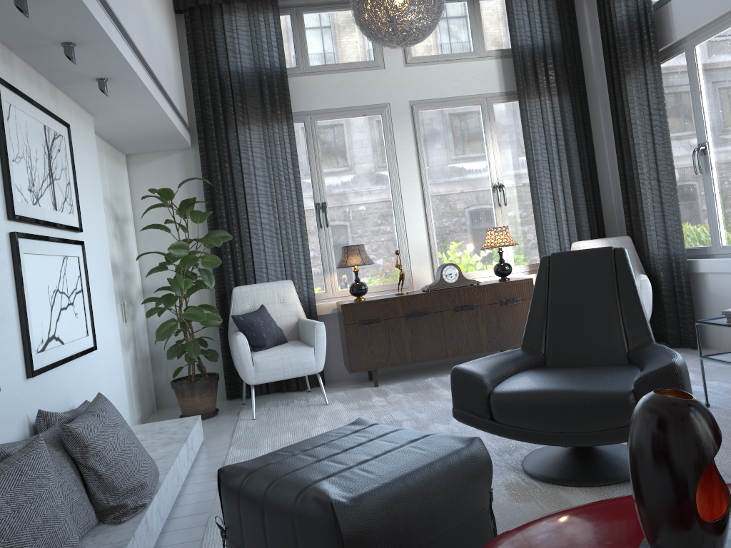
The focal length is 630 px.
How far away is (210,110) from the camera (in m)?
4.63

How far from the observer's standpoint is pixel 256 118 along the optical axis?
467cm

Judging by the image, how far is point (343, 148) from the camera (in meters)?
4.92

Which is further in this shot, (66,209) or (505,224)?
(505,224)

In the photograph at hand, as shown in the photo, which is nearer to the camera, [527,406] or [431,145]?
[527,406]

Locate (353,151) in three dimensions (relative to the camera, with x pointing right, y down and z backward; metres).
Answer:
(-0.09, -0.76, -4.93)

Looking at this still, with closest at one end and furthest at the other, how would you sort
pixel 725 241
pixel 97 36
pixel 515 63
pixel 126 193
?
pixel 97 36, pixel 725 241, pixel 126 193, pixel 515 63

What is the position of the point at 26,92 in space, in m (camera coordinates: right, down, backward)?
(-1.38, -0.64, -2.58)

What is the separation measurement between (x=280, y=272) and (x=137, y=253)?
106 cm

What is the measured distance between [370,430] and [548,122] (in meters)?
3.69

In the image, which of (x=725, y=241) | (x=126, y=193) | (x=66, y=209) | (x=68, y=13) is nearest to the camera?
(x=68, y=13)

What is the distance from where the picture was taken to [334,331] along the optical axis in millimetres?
4840

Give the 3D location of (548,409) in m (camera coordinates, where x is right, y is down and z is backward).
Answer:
(0.64, 0.56, -2.21)

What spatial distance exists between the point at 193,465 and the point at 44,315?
3.73 ft

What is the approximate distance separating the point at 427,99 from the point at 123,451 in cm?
364

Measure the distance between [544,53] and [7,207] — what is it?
13.5 ft

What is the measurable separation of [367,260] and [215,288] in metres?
1.15

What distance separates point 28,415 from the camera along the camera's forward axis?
7.27 ft

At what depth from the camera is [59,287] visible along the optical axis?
263 cm

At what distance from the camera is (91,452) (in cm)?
206

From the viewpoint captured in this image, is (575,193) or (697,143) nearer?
(697,143)

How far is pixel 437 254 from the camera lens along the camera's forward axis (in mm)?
4967

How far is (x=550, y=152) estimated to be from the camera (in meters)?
4.96
